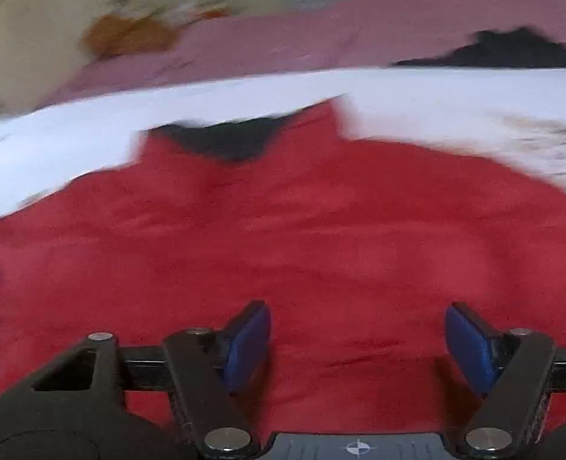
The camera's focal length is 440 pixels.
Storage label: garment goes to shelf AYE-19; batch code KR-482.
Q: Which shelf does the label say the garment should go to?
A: The label says the garment should go to shelf AYE-19.
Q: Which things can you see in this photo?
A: I can see a red garment, a white surface, pinkish fabric behind it, a dark item at the upper right, a blurry orange-brown thing at the upper left, and a black gripper with blue pads.
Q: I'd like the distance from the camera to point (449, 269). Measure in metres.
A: 0.225 metres.
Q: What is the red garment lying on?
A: The red garment is lying on a white surface.
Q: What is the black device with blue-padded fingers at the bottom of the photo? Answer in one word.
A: Gripper
